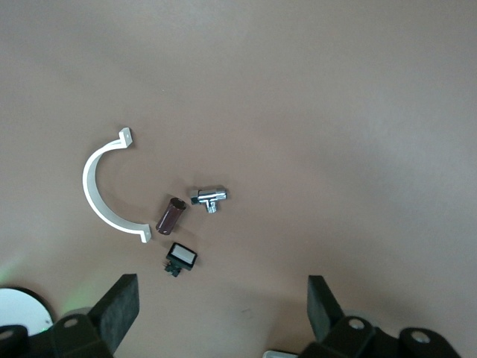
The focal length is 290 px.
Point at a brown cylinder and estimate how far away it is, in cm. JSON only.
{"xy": [176, 206], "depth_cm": 47.5}
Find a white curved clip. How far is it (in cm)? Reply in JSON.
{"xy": [105, 212], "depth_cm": 49.9}
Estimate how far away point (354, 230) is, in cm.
49.1
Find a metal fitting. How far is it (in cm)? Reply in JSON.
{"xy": [209, 197], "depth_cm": 46.7}
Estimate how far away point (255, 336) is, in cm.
60.4
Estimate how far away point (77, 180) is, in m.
0.496
